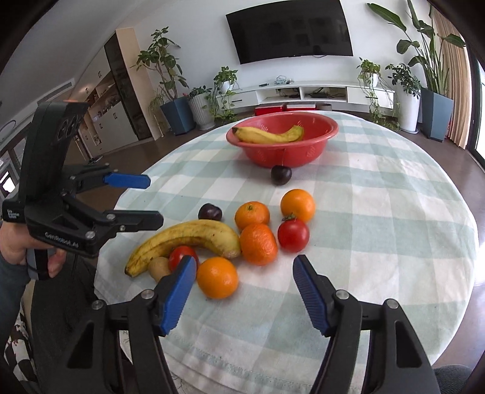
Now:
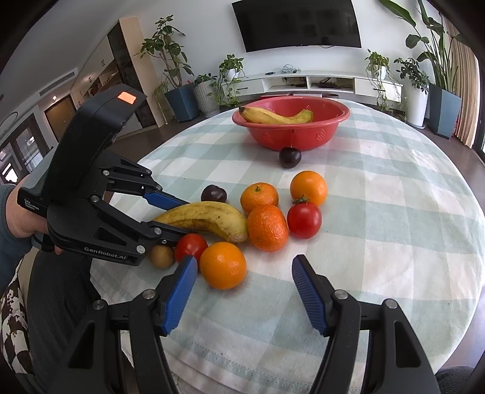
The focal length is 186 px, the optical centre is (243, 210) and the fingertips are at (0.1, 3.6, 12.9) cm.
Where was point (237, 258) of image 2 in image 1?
[230, 271]
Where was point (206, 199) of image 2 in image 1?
[203, 217]
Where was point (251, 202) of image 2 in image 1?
[244, 220]
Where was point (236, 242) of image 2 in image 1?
[229, 257]
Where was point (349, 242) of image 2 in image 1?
[335, 253]
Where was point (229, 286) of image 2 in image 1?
[224, 295]
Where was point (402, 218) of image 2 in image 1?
[388, 228]
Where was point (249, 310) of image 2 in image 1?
[244, 317]
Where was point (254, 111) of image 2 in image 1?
[246, 130]
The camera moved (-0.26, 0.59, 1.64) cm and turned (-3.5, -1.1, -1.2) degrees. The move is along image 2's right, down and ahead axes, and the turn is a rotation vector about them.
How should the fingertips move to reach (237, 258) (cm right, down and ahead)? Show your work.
Match in image 1: (230, 271)
Lens distortion: small
Corrected for the turn = (230, 271) rotated by (3.5, 1.1, 1.2) degrees = (233, 258)
Parallax in x = 233 - 237 = -4 px, too small to triangulate
Depth: about 13.6 cm
Right of the camera = (x - centre x) * depth / focal length = (237 - 243) * 13.6 / 186 = -0.4 cm
Down from the camera = (y - centre y) * depth / focal length = (258 - 210) * 13.6 / 186 = 3.5 cm
From the fingertips = (right, down, depth) - fingertips = (-0.4, 3.5, 13.6) - (0.1, 3.6, 12.9) = (-0.5, -0.1, 0.7) cm
If I closed now, would that point be between the fingertips? maybe
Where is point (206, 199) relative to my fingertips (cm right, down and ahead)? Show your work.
Match in image 1: (203, 217)
Lens distortion: small
Corrected for the turn = (203, 217) rotated by (3.5, 1.1, 1.2) degrees = (207, 205)
Parallax in y = 205 - 199 = 6 px, too small to triangulate
Depth: about 20.5 cm
Right of the camera = (x - centre x) * depth / focal length = (206 - 243) * 20.5 / 186 = -4.1 cm
Down from the camera = (y - centre y) * depth / focal length = (199 - 210) * 20.5 / 186 = -1.2 cm
From the fingertips = (right, down, depth) - fingertips = (-4.1, -1.2, 20.5) - (0.1, 3.6, 12.9) = (-4.2, -4.8, 7.6) cm
If I closed now, would that point be between the fingertips? no
